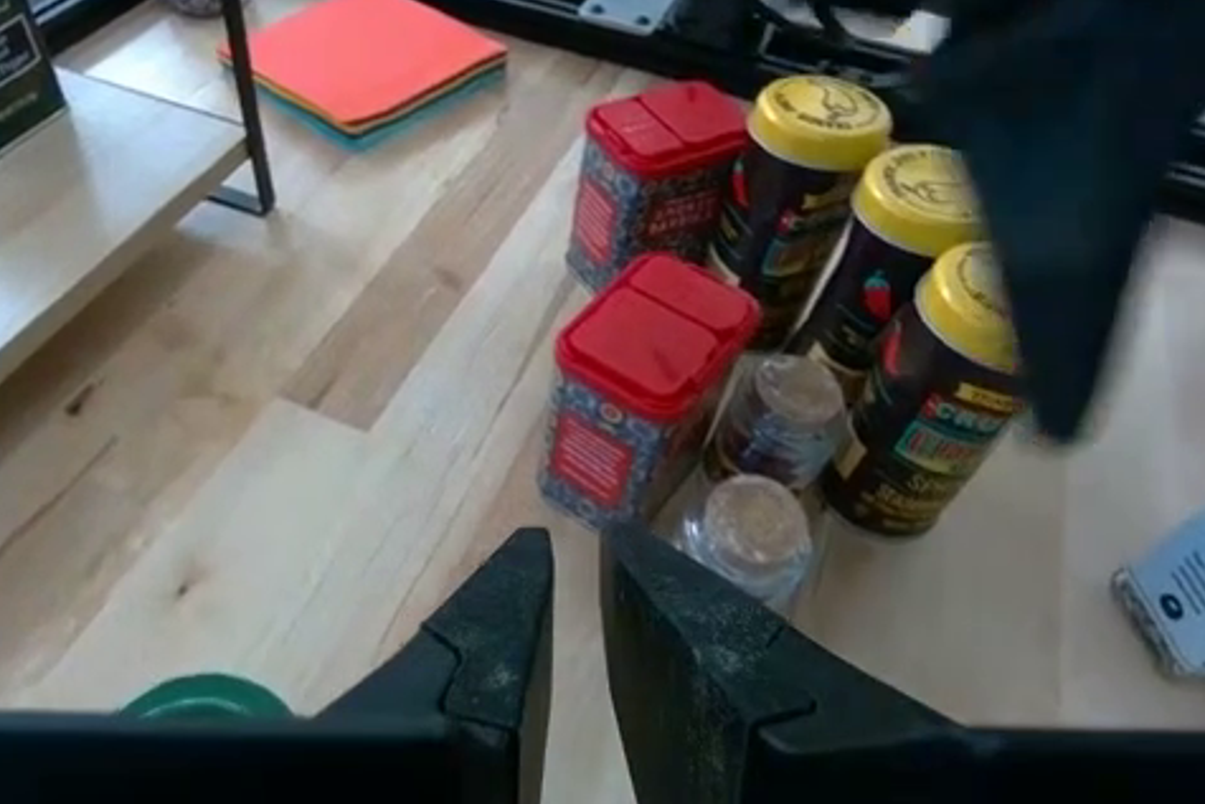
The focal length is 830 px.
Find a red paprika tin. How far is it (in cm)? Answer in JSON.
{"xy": [650, 346], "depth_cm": 25.8}
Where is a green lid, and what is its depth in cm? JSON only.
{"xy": [206, 696], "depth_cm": 16.0}
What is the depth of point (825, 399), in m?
0.280
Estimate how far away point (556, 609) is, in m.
0.292
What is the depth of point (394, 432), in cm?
33.7
